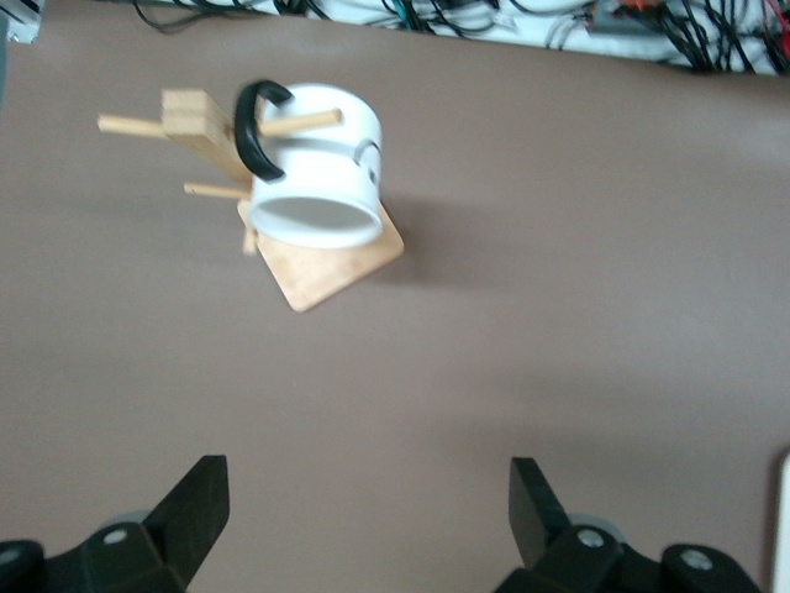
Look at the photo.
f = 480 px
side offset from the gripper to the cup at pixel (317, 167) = Left by 0.04 meters
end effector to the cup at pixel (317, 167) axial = 0.15 meters
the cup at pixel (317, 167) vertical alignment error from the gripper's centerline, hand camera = Up by 0.13 meters
